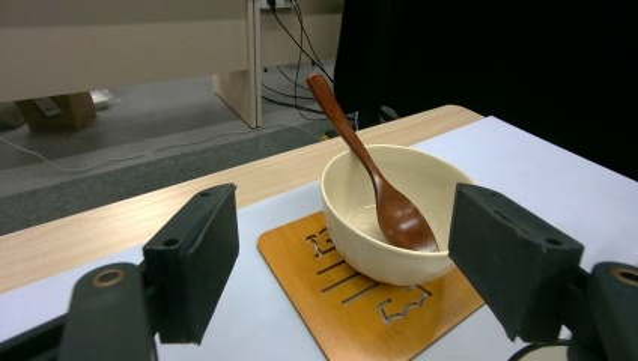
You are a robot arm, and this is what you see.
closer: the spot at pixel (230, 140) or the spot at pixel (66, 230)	The spot at pixel (66, 230)
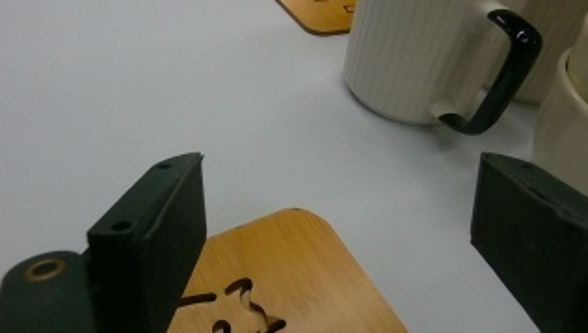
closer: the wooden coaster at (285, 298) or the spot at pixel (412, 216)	The wooden coaster at (285, 298)
